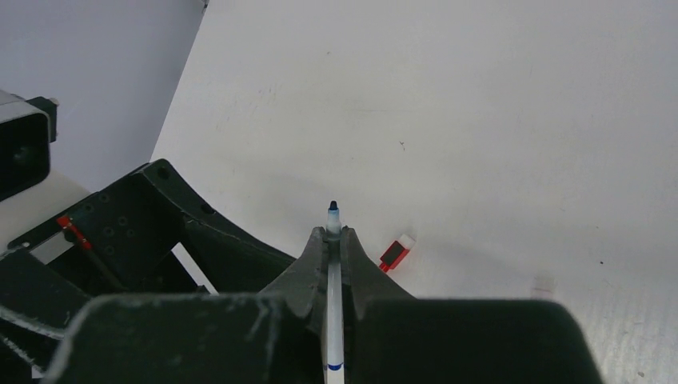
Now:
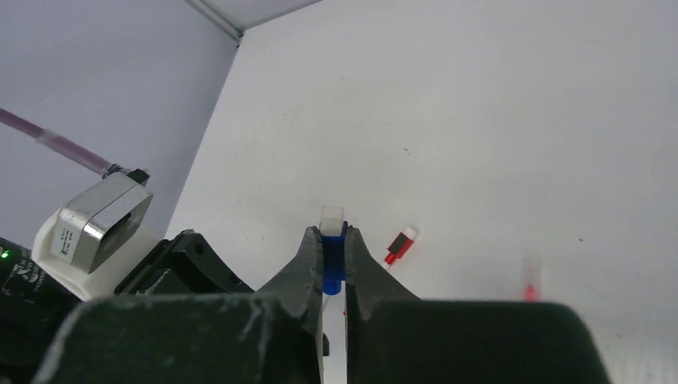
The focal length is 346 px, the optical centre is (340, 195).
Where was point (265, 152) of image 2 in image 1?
[239, 134]
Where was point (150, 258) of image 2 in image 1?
moved
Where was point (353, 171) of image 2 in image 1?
[341, 164]
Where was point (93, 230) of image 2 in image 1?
moved
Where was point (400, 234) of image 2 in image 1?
[395, 243]
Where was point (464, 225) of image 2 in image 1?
[467, 235]
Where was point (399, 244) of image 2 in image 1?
[393, 253]
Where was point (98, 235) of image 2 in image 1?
moved
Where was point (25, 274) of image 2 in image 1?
moved
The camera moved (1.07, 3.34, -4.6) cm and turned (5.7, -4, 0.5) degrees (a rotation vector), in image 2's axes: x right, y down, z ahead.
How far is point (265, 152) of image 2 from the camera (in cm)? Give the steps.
Match in image 1: (239, 134)
Lens distortion: small
Corrected for the turn = (239, 134) rotated by (-5.7, 4, -0.5) degrees = (265, 171)
Disparity in y = 171 - 152 = 19 px
Pixels from centre = 171 - 195 = -24 px
Depth = (focal length × move down - pixels from centre × move ahead) / disparity = (346 × 3.34 - (-24) × (-4.6)) / 19 = (1155.64 - 110.4) / 19 = 1045.24 / 19 = 55.0 cm
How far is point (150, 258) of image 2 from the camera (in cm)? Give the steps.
Match in image 1: it moved, so can't triangulate
Depth by eye ≈ 21.8 cm
